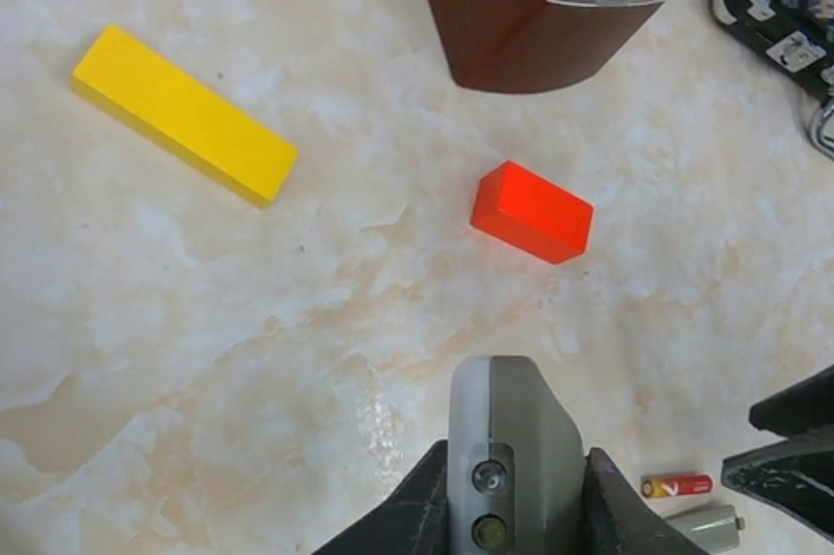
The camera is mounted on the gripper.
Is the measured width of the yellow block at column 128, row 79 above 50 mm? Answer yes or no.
no
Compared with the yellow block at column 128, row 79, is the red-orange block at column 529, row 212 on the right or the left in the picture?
right
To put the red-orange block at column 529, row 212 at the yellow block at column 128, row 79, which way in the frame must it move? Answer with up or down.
up
